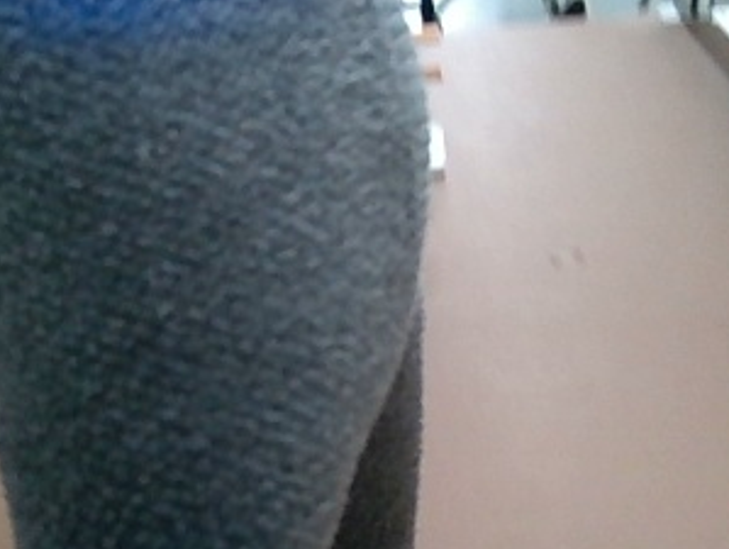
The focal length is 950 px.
<question>Tell me the distance from the camera to pixel x=308, y=230.</question>
<answer>approx. 0.096 m</answer>
<question>At what distance from the camera does pixel x=427, y=159 appear?</question>
<answer>approx. 0.105 m</answer>
<question>How much is the distance from pixel x=540, y=279 to pixel x=215, y=52?</question>
<answer>approx. 0.755 m</answer>
